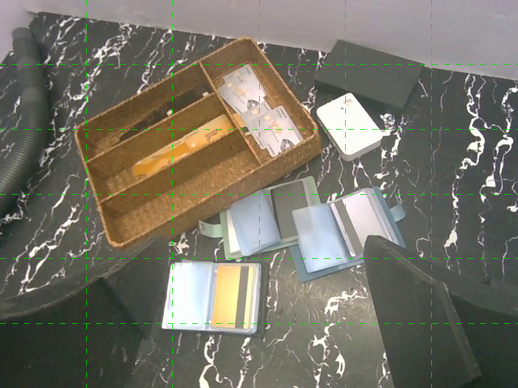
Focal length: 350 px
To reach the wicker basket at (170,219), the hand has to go left.
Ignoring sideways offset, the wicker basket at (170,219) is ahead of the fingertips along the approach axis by 22.0 cm.
